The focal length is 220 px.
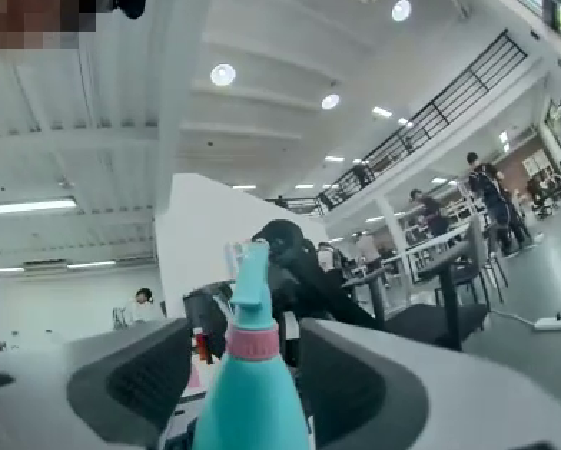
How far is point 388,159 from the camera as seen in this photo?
6.01 m

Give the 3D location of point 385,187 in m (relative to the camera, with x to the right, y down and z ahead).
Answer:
(2.834, -0.982, 5.614)

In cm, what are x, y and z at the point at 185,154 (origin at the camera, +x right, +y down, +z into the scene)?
(-305.3, -232.5, 633.5)

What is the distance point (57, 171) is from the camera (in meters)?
1.73

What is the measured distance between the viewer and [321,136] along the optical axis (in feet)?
23.87

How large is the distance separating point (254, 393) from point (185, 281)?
332.6 cm

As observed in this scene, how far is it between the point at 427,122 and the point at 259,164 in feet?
18.71

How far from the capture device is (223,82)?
3.99 meters

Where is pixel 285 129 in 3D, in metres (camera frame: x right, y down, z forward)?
(0.241, -3.267, 7.086)

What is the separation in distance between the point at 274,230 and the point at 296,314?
59.3cm

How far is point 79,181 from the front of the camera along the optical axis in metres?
2.03

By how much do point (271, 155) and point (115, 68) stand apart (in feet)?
23.40

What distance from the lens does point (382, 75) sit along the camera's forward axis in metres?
5.12

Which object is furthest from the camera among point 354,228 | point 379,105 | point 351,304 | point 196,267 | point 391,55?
point 354,228

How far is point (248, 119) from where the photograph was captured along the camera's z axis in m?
6.18

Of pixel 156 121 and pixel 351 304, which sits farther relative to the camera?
pixel 156 121

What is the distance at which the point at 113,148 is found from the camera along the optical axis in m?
1.84

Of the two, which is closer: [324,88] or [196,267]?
[196,267]

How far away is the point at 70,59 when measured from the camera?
86.1 cm

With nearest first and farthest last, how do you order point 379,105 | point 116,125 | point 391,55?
1. point 116,125
2. point 391,55
3. point 379,105

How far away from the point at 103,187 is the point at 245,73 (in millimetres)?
4405

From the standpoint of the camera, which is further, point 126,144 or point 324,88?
point 324,88

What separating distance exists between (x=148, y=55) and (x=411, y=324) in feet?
7.82
